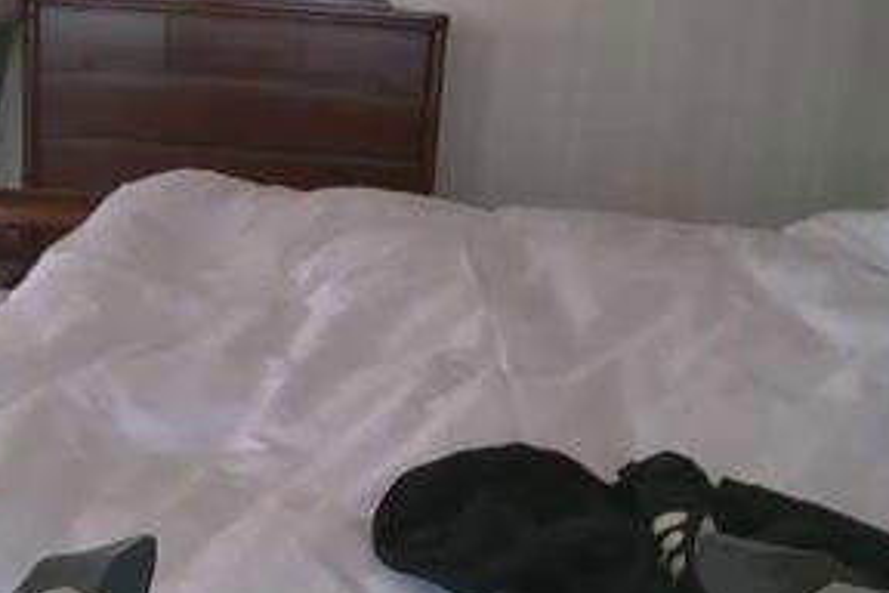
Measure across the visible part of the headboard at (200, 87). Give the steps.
Physical span ≈ 114.1 cm
Endpoints: (23, 86), (439, 90)
Span in pixels = √((439 − 23)² + (90 − 86)²) = 416 px
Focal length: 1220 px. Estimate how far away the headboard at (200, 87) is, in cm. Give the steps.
Distance from the camera = focal length × physical span ÷ span in pixels = 1220 × 114.1 ÷ 416 = 334.6 cm
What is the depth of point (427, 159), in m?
3.393
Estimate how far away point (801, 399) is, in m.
1.034
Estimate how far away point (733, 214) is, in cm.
393.8
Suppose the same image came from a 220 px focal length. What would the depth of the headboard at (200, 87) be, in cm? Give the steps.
Distance from the camera = focal length × physical span ÷ span in pixels = 220 × 114.1 ÷ 416 = 60.3 cm
